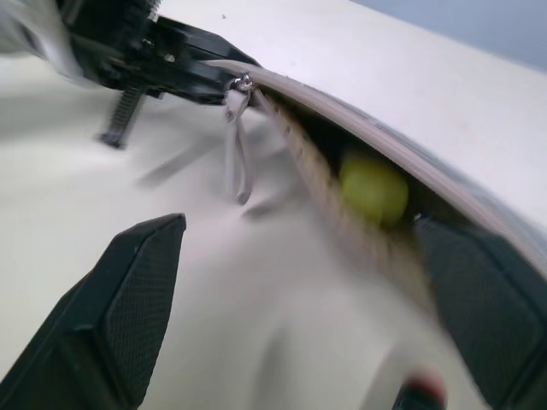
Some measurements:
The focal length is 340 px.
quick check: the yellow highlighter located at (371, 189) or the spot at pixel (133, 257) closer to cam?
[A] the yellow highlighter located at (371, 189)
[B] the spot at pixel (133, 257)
[B]
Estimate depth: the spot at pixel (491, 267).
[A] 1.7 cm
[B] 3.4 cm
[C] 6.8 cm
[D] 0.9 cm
[C]
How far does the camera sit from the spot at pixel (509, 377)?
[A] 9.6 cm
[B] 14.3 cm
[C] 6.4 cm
[C]
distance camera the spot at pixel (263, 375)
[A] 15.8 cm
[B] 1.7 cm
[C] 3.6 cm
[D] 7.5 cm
[A]
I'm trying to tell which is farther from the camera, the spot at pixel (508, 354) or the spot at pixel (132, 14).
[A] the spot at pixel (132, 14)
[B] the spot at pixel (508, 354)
[A]
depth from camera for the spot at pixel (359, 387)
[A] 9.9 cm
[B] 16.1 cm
[B]
